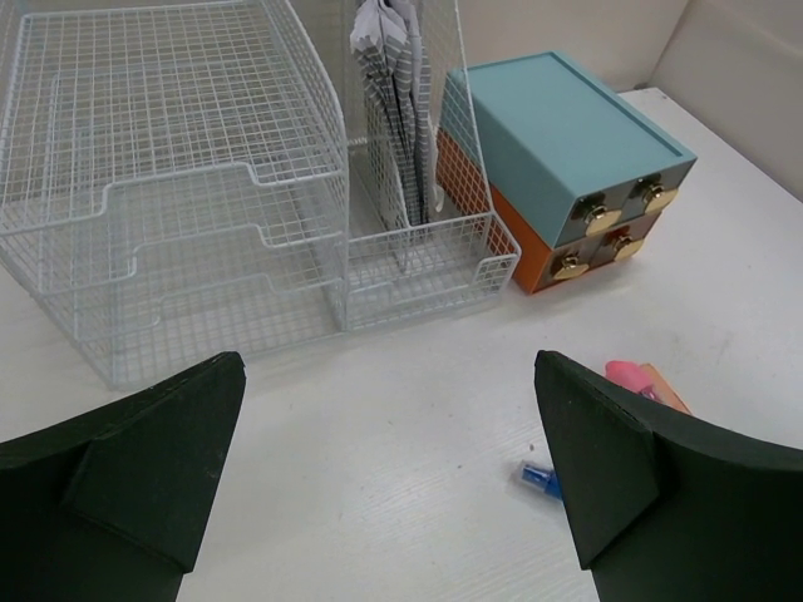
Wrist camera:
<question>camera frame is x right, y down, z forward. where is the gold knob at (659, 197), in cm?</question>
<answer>(25.7, -11.2, 49.4)</answer>
